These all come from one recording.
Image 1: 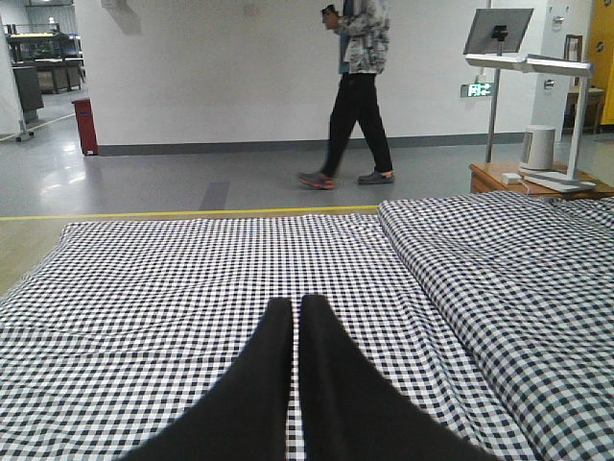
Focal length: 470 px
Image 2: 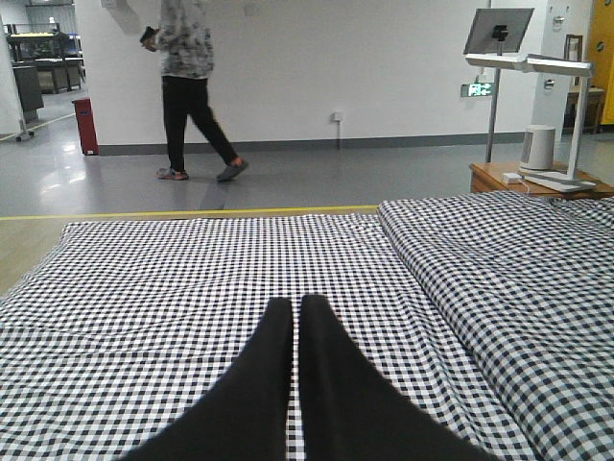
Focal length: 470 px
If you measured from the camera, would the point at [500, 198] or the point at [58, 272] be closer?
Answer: the point at [58, 272]
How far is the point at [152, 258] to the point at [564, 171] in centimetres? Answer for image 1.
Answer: My estimate is 163 centimetres.
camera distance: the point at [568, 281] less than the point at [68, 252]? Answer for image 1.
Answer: yes
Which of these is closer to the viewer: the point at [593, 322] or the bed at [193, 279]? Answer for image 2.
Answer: Pretty sure it's the point at [593, 322].
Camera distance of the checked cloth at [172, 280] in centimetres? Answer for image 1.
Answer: Around 116 centimetres.
